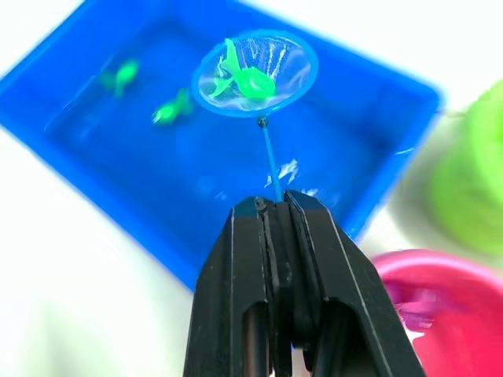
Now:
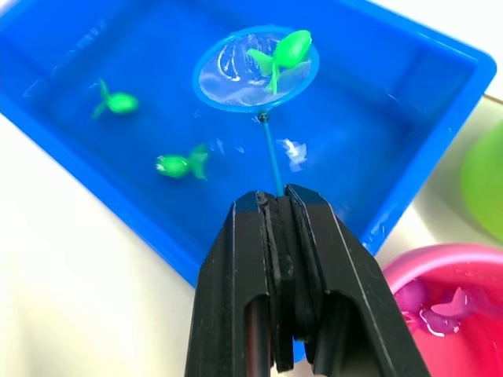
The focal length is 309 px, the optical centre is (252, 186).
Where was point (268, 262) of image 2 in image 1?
on the gripper
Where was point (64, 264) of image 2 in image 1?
[71, 276]
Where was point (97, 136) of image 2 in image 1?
[97, 160]
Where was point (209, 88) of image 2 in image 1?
moved
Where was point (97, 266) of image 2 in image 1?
[100, 278]
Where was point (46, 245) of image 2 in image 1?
[55, 260]
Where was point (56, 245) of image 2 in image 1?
[64, 260]
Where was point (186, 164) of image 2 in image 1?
moved
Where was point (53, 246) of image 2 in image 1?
[60, 260]
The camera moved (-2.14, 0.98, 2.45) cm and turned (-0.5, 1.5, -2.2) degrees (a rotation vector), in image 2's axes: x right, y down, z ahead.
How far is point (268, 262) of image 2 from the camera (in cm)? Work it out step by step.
Match in image 1: it moves with the camera, so can't triangulate
Depth ≈ 6.2 cm
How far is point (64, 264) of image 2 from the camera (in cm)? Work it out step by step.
Match in image 1: (71, 276)
Lens distortion: small
With the camera's turn undone = (71, 276) rotated by (0.5, -1.5, 2.2) degrees = (57, 267)
Shift in x = 57 − 64 = -7 px, too small to triangulate
Depth ≈ 25.0 cm
